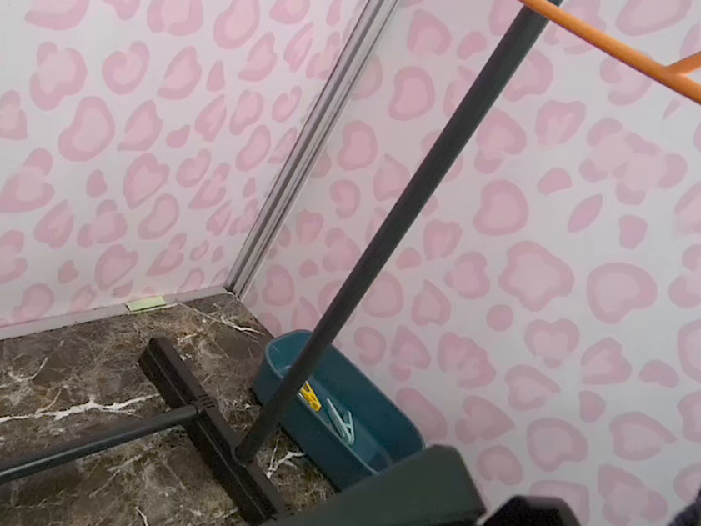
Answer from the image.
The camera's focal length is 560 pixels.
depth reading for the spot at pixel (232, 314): 914 mm
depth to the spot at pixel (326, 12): 797 mm
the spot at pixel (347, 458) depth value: 708 mm
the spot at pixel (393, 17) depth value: 870 mm
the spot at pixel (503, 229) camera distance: 822 mm
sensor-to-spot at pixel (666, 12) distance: 722 mm
